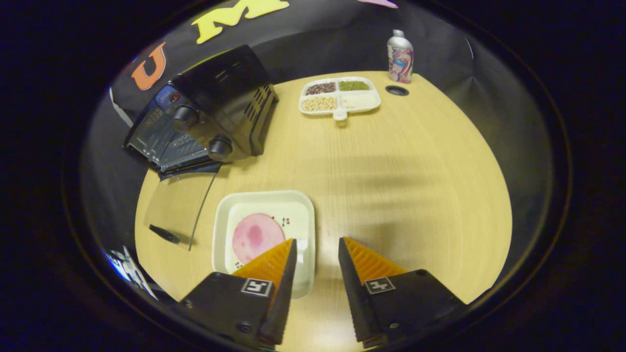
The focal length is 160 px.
**Question:** Depth of the surface at column 236, row 178 from the viewer? [centimetres] Number only.
**Answer:** 24.8

**Question:** Locate a white plate and estimate the distance from the camera (centimetres).
**Answer:** column 298, row 215, 18.7 cm

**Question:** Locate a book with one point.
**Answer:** not in this picture

**Question:** how far apart the surface at column 419, row 143 and the surface at column 270, row 188
[centimetres] Number only.
**Answer:** 23.6

**Question:** From the camera's point of view, how much farther is the surface at column 273, row 107 than the pink food slice at column 257, row 237? [centimetres] Number only.
**Answer:** 14.8

